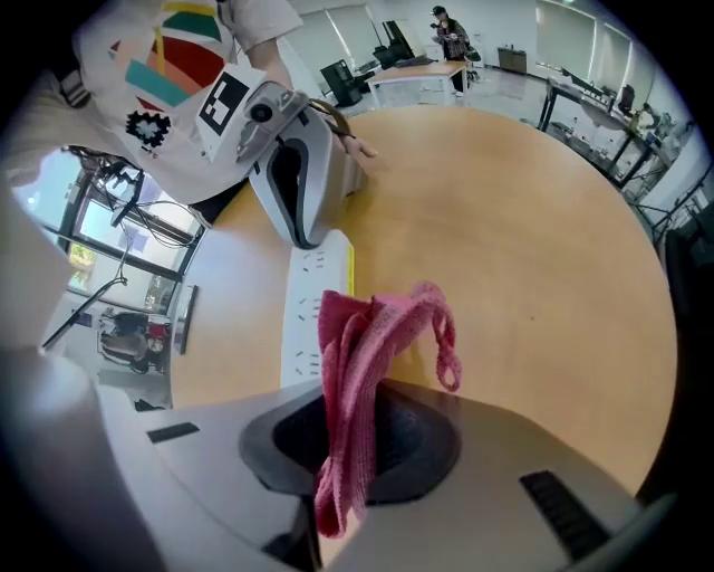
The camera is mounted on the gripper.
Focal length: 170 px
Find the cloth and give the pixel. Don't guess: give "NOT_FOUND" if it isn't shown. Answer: (363,358)
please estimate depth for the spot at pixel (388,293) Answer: Maybe 0.146 metres.
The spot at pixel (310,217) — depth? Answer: I'd estimate 0.112 metres.
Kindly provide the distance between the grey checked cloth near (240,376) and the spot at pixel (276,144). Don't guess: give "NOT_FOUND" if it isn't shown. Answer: NOT_FOUND
